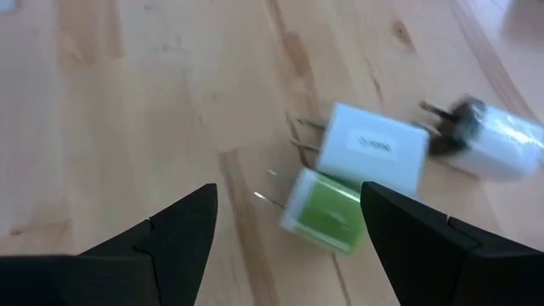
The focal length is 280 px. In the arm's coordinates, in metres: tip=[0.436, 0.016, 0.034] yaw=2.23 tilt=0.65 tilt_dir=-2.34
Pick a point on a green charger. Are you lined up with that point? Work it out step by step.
Green charger: at (327, 211)
Spot straight below the gripper: (297, 200)
Offset right in the picture ≈ 0.013 m
Offset up in the picture ≈ -0.004 m
Picture right, in the arm's axes = (cos(yaw), sin(yaw)) = (cos(2.23), sin(2.23)) = (-0.612, 0.790)
Picture up, in the arm's axes = (-sin(yaw), cos(yaw)) = (-0.790, -0.612)
Move = offset right * picture right + offset up * picture up = 0.013 * (-0.612, 0.790) + (-0.004) * (-0.790, -0.612) = (-0.005, 0.013) m
New position = tip + move = (0.436, 0.016) + (-0.005, 0.013) = (0.431, 0.029) m
Length of the move = sqrt((-0.005)^2 + 0.013^2) = 0.014 m
Lined up (within 0.02 m)? 0.014 < 0.02, so yes
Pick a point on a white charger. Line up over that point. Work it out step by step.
White charger: at (373, 152)
Spot straight below the gripper: (297, 200)
Offset right in the picture ≈ 0.036 m
Offset up in the picture ≈ 0.022 m
Picture right, in the arm's axes = (cos(yaw), sin(yaw)) = (cos(2.23), sin(2.23)) = (-0.612, 0.790)
Picture up, in the arm's axes = (-sin(yaw), cos(yaw)) = (-0.790, -0.612)
Move = offset right * picture right + offset up * picture up = 0.036 * (-0.612, 0.790) + 0.022 * (-0.790, -0.612) = (-0.039, 0.015) m
New position = tip + move = (0.436, 0.016) + (-0.039, 0.015) = (0.397, 0.031) m
Length of the move = sqrt((-0.039)^2 + 0.015^2) = 0.042 m
Lined up before the move (within 0.02 m)? 0.042 >= 0.02, so no
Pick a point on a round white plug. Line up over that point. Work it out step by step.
Round white plug: at (498, 145)
Spot straight below the gripper: (297, 200)
Offset right in the picture ≈ 0.090 m
Offset up in the picture ≈ 0.024 m
Picture right, in the arm's axes = (cos(yaw), sin(yaw)) = (cos(2.23), sin(2.23)) = (-0.612, 0.790)
Picture up, in the arm's axes = (-sin(yaw), cos(yaw)) = (-0.790, -0.612)
Move = offset right * picture right + offset up * picture up = 0.090 * (-0.612, 0.790) + 0.024 * (-0.790, -0.612) = (-0.074, 0.056) m
New position = tip + move = (0.436, 0.016) + (-0.074, 0.056) = (0.362, 0.072) m
Length of the move = sqrt((-0.074)^2 + 0.056^2) = 0.093 m
Lined up before the move (within 0.02 m)? 0.093 >= 0.02, so no
